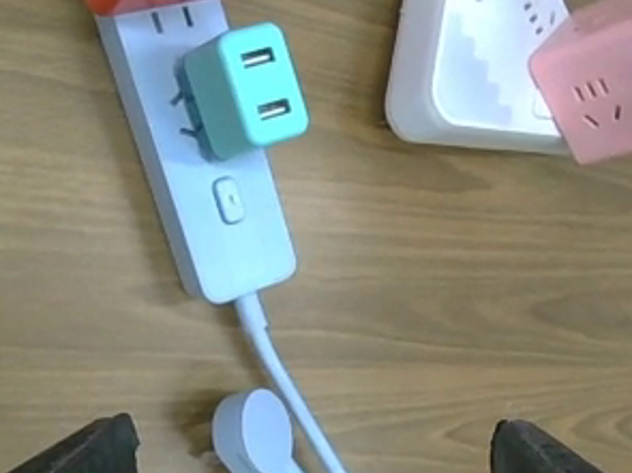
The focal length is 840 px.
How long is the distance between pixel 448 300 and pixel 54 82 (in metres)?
0.209

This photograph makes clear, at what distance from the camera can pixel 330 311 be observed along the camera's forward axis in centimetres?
38.8

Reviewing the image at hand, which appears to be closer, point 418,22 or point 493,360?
point 418,22

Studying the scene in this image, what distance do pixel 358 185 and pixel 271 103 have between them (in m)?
0.109

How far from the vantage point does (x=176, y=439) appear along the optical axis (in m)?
0.351

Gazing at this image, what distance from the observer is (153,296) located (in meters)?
0.349

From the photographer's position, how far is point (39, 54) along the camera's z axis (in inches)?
13.07

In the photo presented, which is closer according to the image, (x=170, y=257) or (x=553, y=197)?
(x=170, y=257)

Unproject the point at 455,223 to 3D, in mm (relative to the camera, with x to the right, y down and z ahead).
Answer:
(70, -6, 425)

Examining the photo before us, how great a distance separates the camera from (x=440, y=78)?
36.1 cm

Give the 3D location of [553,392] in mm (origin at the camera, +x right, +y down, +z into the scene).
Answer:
(132, 86, 454)

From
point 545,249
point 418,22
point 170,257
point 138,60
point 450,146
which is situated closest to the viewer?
point 138,60

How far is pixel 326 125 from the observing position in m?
0.391

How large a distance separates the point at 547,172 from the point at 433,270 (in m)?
0.092

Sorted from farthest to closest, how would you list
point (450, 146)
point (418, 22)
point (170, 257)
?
point (450, 146) > point (418, 22) > point (170, 257)

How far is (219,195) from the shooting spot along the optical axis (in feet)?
1.093

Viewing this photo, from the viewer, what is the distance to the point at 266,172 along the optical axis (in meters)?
0.345

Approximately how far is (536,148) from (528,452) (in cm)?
32.2

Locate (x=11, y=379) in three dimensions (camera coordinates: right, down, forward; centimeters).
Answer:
(-11.7, 5.5, 32.1)

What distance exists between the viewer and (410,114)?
1.207 ft

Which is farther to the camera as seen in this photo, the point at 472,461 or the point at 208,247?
the point at 472,461

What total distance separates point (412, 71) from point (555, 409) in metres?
0.209

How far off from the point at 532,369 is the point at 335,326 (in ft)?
0.416
